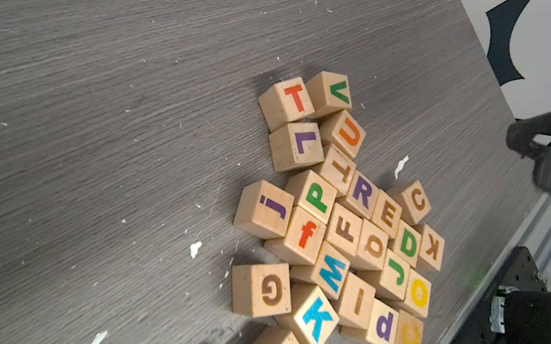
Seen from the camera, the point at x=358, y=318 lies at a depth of 26.9 centimetres.
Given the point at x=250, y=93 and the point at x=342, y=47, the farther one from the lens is the point at x=342, y=47.
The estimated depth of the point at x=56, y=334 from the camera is 18.8 centimetres.
